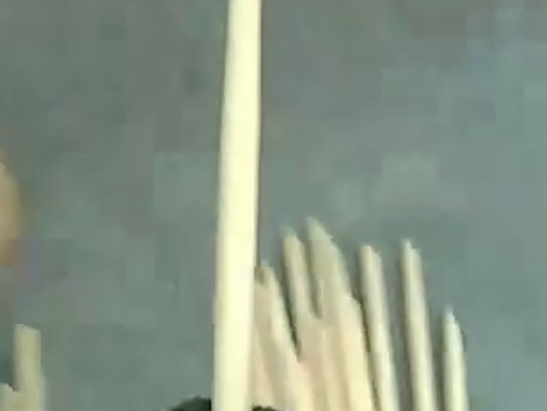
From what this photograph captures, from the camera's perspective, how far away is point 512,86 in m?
0.299

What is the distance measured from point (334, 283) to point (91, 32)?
13.3 cm

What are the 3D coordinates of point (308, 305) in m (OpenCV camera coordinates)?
(0.012, 0.033, 0.267)

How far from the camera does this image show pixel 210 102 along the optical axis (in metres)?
0.298

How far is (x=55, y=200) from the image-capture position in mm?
284

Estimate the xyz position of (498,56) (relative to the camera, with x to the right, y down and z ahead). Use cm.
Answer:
(8.4, -5.6, 30.4)

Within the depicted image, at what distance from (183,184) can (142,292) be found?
0.042 meters

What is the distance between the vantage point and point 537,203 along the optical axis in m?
0.280

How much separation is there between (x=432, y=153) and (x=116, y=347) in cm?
13.0

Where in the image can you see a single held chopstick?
[235,159]

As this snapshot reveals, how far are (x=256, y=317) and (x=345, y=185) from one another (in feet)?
0.189

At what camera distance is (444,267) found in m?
0.271

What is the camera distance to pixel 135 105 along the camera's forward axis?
11.72 inches

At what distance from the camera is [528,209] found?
0.917 ft

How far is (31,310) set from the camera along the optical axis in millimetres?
268
